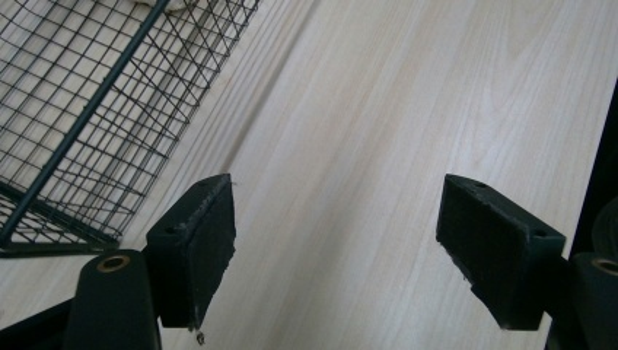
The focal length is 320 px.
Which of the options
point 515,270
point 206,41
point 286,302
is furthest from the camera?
point 206,41

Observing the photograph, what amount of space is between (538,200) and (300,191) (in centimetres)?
14.8

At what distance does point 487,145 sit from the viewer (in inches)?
7.98

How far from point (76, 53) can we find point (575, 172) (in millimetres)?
336

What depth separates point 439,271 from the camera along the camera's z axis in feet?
0.608

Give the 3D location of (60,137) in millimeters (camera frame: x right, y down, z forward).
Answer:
(-159, -24, 200)

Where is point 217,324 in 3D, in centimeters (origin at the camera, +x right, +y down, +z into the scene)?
(-5.2, 8.5, 17.9)

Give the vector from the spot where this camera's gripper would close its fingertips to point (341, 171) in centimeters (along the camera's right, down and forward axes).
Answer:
(1.1, -1.0, 8.4)

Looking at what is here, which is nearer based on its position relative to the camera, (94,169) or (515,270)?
(515,270)

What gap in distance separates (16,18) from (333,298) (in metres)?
0.282

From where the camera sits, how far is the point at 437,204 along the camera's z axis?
0.194 metres

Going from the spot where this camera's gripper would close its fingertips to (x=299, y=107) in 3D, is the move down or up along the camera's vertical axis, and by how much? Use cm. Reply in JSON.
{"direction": "up", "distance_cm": 5.2}

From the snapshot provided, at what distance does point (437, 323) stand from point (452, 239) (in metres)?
0.115

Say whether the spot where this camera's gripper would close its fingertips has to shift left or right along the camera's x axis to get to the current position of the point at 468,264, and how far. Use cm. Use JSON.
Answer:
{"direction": "right", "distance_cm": 3.3}

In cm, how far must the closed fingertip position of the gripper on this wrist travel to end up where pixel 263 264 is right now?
9.2

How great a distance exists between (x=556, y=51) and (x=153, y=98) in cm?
27.5

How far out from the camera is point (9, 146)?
0.198 metres

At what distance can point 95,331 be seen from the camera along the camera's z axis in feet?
0.156

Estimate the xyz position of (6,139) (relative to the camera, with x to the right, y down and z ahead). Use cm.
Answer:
(-19.2, -2.3, 19.9)

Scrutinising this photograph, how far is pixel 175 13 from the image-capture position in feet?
0.718

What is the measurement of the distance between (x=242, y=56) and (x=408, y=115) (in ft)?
0.387

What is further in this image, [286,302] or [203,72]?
[203,72]

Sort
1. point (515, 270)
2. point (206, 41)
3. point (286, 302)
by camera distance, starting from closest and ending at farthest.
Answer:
point (515, 270) → point (286, 302) → point (206, 41)

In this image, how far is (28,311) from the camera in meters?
0.179

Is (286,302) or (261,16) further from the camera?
(261,16)

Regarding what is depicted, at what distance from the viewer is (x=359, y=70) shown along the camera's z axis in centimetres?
21.3

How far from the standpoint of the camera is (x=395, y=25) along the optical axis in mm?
220
